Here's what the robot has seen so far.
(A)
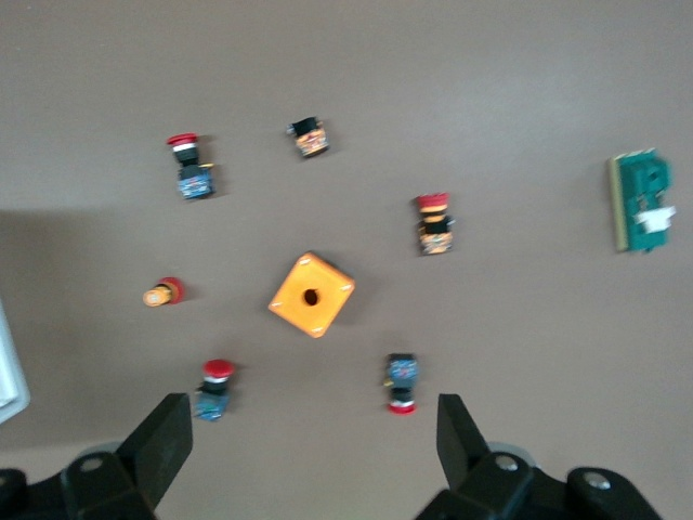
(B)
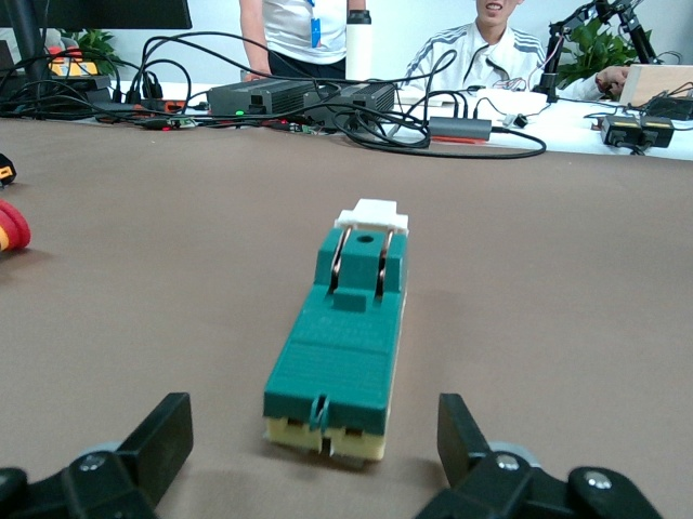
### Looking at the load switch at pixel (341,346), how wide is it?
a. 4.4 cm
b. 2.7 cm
a

